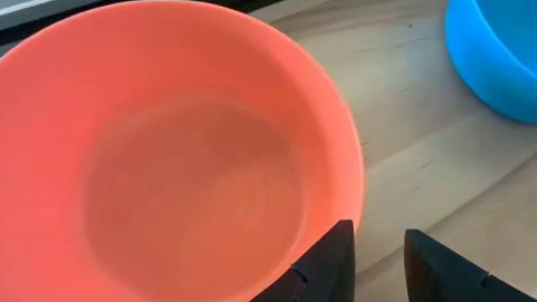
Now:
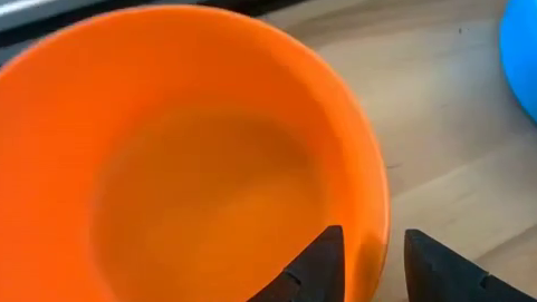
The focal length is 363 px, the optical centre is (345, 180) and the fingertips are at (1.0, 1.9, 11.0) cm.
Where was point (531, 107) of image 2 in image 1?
[477, 86]
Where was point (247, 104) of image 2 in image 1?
[230, 92]
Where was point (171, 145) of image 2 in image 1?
[160, 134]
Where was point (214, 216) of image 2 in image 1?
[202, 199]
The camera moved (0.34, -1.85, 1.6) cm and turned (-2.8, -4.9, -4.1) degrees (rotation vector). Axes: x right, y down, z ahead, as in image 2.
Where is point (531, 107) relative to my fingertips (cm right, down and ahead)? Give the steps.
Match in image 1: (477, 86)
Lens distortion: small
With the camera's turn undone = (477, 86) rotated by (2.8, 4.9, 4.1) degrees = (523, 74)
Disparity in y = 74 - 107 = -33 px
Pixels from centre = 74 - 180 = -106 px
Depth = (focal length * move down - pixels from centre * move ahead) / disparity = (363 * (-1.85) - (-106) * 1.6) / (-33) = (-671.55 - (-169.6)) / (-33) = -501.95 / (-33) = 15.2 cm
Right of the camera = (x - centre x) * depth / focal length = (531 - 345) * 15.2 / 363 = 7.8 cm
Down from the camera = (y - centre y) * depth / focal length = (107 - 180) * 15.2 / 363 = -3.1 cm
From the fingertips = (right, down, depth) - fingertips = (7.8, -3.1, 15.2) - (1.0, 1.9, 11.0) = (6.8, -5.0, 4.2) cm
Would the fingertips close on that exact spot? no
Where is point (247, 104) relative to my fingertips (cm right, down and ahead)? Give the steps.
Match in image 1: (230, 92)
Lens distortion: small
With the camera's turn undone = (230, 92) rotated by (2.8, 4.9, 4.1) degrees = (269, 68)
Disparity in y = 68 - 104 = -36 px
Pixels from centre = 68 - 180 = -112 px
Depth = (focal length * move down - pixels from centre * move ahead) / disparity = (363 * (-1.85) - (-112) * 1.6) / (-36) = (-671.55 - (-179.2)) / (-36) = -492.35 / (-36) = 13.7 cm
Right of the camera = (x - centre x) * depth / focal length = (247 - 345) * 13.7 / 363 = -3.7 cm
Down from the camera = (y - centre y) * depth / focal length = (104 - 180) * 13.7 / 363 = -2.9 cm
From the fingertips = (right, down, depth) - fingertips = (-3.7, -2.9, 13.7) - (1.0, 1.9, 11.0) = (-4.7, -4.8, 2.7) cm
Would the fingertips close on that exact spot? no
